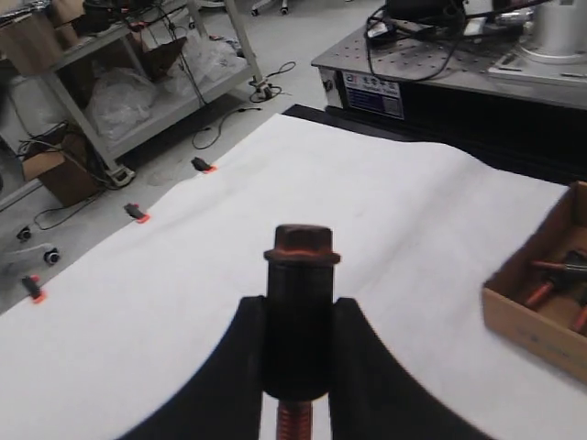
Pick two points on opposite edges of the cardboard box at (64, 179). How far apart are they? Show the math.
Real size ≈ 37.0 cm
Endpoints: (46, 137), (75, 203)
Size in the image = √((75 − 46)² + (203 − 137)²) = 72 px
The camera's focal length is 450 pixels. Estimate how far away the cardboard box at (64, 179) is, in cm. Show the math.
Distance = focal length × real size / size in the image = 450 × 37.0 / 72 = 231.2 cm
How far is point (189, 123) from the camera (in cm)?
280.2
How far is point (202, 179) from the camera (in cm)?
72.4
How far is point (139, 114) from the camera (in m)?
2.434
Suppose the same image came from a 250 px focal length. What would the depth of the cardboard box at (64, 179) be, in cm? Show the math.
Distance = focal length × real size / size in the image = 250 × 37.0 / 72 = 128.5 cm
